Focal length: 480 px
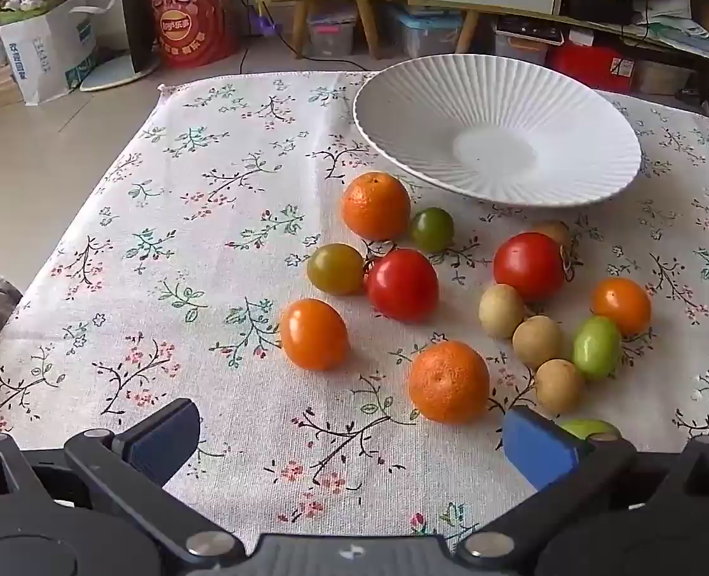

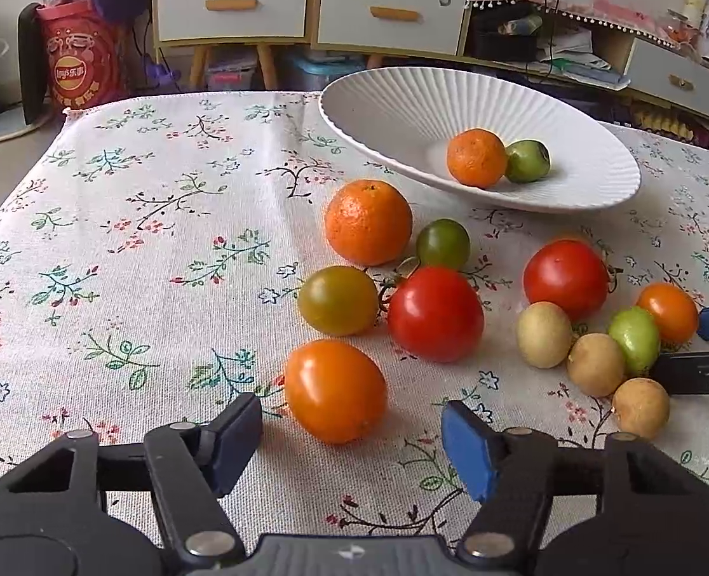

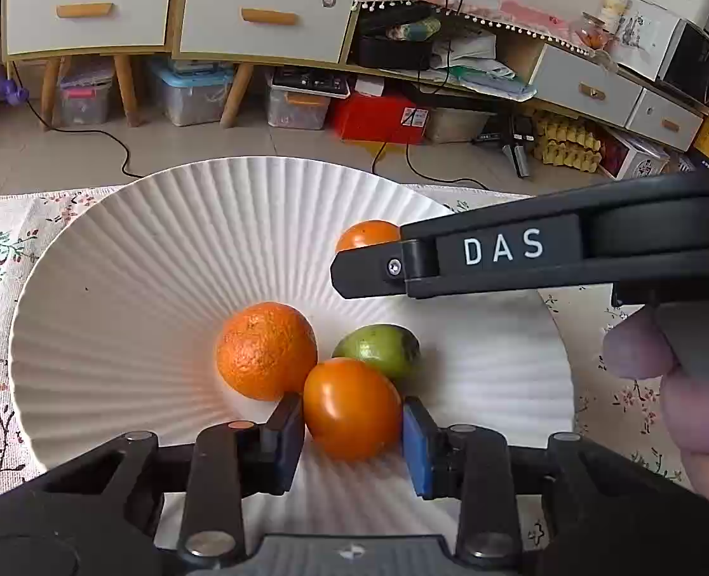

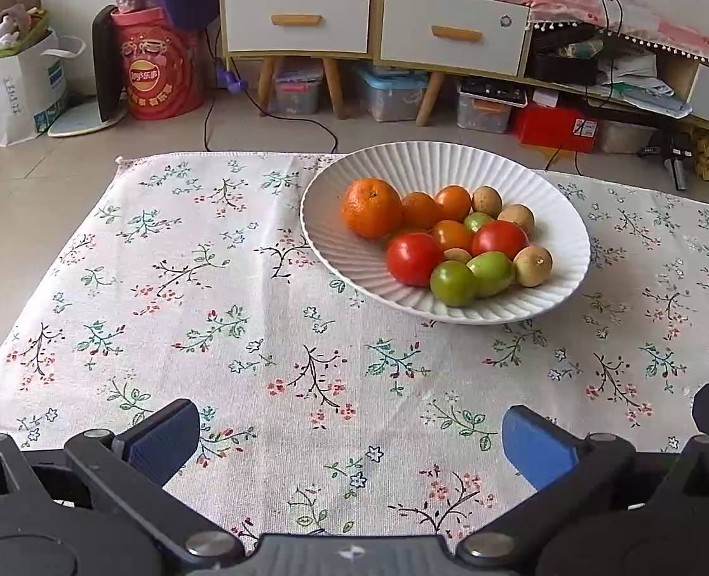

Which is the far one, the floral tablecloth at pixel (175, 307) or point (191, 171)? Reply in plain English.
Of the floral tablecloth at pixel (175, 307) and point (191, 171), the one with the larger depth is point (191, 171).

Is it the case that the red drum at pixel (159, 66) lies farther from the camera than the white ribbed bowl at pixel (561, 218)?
Yes

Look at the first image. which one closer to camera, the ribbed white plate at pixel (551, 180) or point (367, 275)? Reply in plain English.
Between point (367, 275) and the ribbed white plate at pixel (551, 180), the nearer to the camera turns out to be point (367, 275).

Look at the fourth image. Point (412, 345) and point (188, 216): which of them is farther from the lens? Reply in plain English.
Between point (412, 345) and point (188, 216), the object deeper in the scene is point (188, 216).

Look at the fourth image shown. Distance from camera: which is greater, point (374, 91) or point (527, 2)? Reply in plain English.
Of point (374, 91) and point (527, 2), the one farther from the camera is point (374, 91).

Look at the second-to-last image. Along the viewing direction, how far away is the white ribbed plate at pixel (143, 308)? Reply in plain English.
The white ribbed plate at pixel (143, 308) lies at roughly 0.173 m from the camera.

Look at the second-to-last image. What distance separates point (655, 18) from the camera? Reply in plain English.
From the lens, point (655, 18) is about 1.129 m away.

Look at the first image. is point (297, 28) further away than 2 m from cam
No

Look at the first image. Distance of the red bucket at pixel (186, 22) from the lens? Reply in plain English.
The distance from the camera to the red bucket at pixel (186, 22) comes out to 1.104 m.

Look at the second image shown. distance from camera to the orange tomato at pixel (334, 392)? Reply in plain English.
The orange tomato at pixel (334, 392) lies at roughly 0.143 m from the camera.

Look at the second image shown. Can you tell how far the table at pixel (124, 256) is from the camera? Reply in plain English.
The distance between the lens and the table at pixel (124, 256) is 0.215 m.

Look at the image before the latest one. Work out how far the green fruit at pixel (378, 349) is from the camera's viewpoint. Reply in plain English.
The image puts the green fruit at pixel (378, 349) at a depth of 0.169 m.

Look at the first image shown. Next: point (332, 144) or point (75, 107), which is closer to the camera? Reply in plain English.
Of point (332, 144) and point (75, 107), the lower depth value goes to point (332, 144).

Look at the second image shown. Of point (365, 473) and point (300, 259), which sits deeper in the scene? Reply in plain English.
For point (365, 473) versus point (300, 259), the deeper object is point (300, 259).

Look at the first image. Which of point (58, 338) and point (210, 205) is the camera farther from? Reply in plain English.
Between point (58, 338) and point (210, 205), the object deeper in the scene is point (210, 205).

